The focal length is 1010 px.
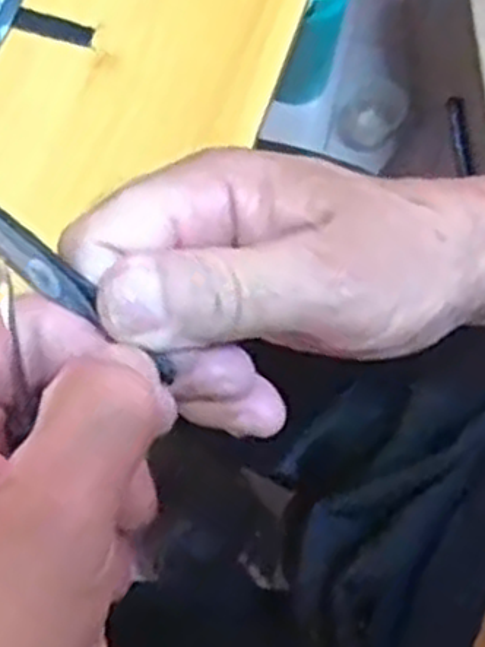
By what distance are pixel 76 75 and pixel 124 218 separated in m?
0.187

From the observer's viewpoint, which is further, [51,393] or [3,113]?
[3,113]

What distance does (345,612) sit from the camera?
44.6 cm

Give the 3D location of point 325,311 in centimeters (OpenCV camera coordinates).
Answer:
(2.1, -0.3, 25.5)

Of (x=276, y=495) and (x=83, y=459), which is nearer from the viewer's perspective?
(x=83, y=459)

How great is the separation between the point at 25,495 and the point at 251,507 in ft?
0.805

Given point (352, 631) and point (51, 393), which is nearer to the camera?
point (51, 393)

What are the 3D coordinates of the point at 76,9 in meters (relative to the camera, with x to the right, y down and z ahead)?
(-0.073, -0.138, 0.432)

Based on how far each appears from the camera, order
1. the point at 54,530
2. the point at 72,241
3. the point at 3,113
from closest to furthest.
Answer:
the point at 54,530 → the point at 72,241 → the point at 3,113

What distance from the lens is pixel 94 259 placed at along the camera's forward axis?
0.259 metres

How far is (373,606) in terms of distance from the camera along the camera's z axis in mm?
447

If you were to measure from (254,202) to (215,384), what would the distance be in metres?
0.051

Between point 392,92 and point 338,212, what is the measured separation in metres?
0.702

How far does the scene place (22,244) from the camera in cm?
26.2

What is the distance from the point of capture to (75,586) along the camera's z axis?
0.704 feet

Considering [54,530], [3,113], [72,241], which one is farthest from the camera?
[3,113]

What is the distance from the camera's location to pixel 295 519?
455 millimetres

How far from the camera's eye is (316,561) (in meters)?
0.451

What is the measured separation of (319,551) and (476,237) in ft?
0.680

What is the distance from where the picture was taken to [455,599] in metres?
0.447

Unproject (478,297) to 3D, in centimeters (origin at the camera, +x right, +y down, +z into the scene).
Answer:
(6.7, -0.8, 28.9)

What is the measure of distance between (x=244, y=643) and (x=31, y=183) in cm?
21.6

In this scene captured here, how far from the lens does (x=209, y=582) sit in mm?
444
